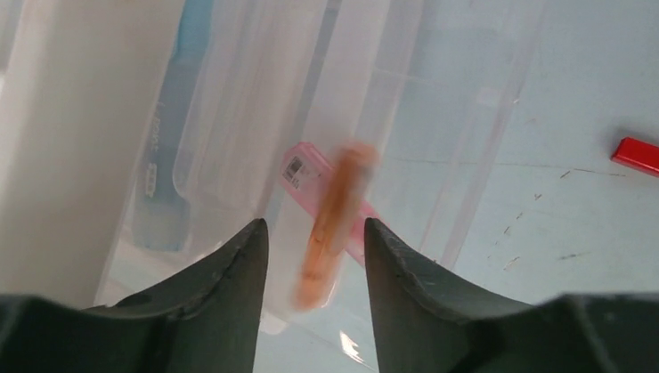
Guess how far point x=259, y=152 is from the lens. 146 mm.
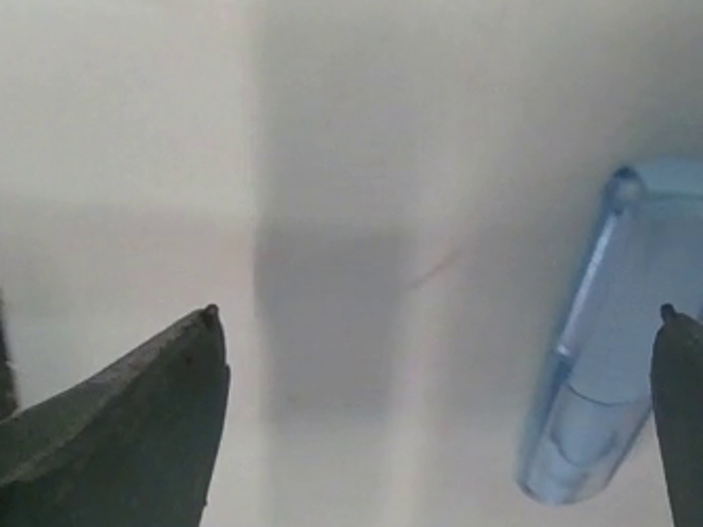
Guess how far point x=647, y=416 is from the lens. 198 mm.
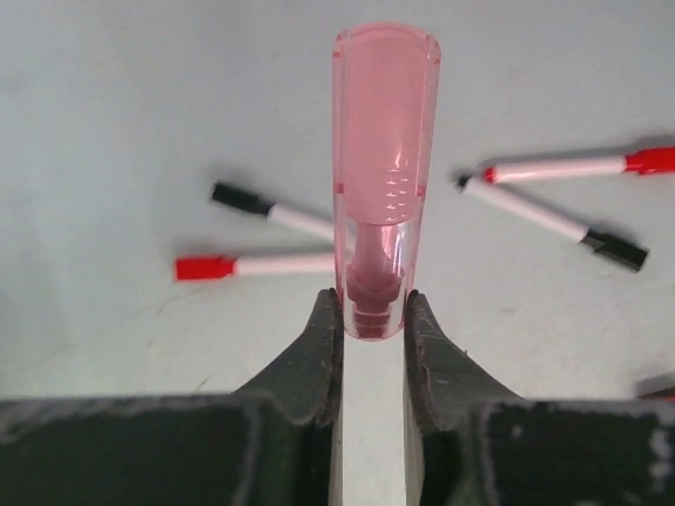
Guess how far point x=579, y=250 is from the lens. 258 mm.
